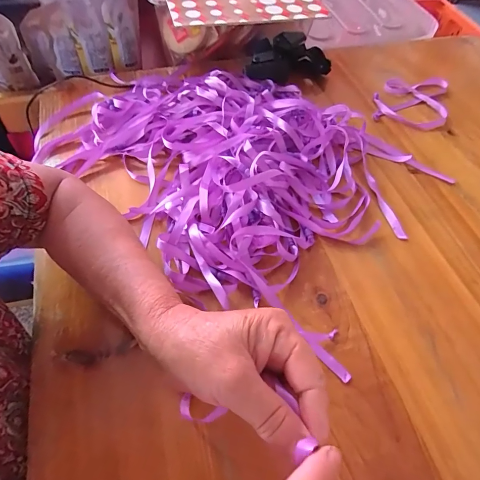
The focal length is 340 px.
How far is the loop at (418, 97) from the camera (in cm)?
54.8
